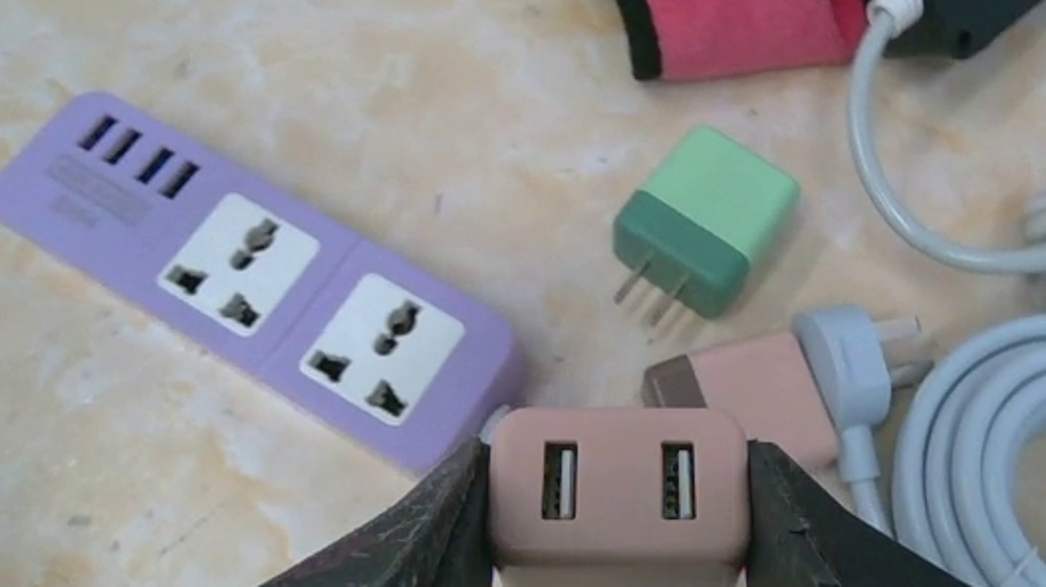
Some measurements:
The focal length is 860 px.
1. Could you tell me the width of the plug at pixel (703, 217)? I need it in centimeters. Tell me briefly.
The plug at pixel (703, 217) is roughly 4 centimeters across.
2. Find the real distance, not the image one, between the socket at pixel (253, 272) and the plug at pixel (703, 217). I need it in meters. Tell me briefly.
From the socket at pixel (253, 272) to the plug at pixel (703, 217) it is 0.13 meters.
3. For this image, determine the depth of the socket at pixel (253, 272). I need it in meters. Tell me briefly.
The socket at pixel (253, 272) is at a depth of 0.24 meters.
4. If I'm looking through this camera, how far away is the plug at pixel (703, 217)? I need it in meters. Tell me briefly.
From the viewpoint of this photo, the plug at pixel (703, 217) is 0.25 meters away.
